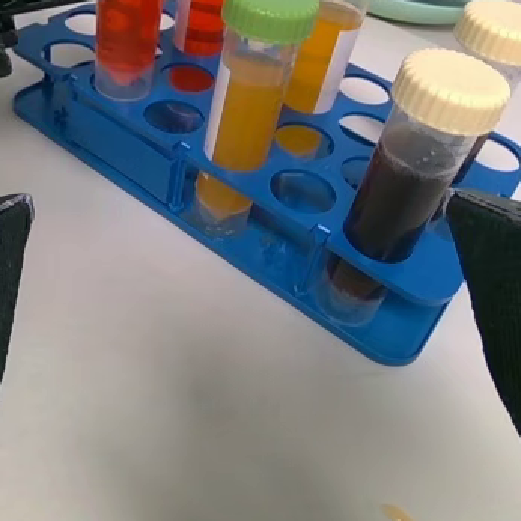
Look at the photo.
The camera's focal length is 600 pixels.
(1) How far from the camera would you say the blue rack seen at (145, 143) is? Give it in inches. A rough figure will do.
Solution: 11 inches
(2) Can you measure the blue rack seen at (145, 143) to the cream cap seen at (443, 88)? Give it in inches. A rough figure will do.
Solution: 5 inches
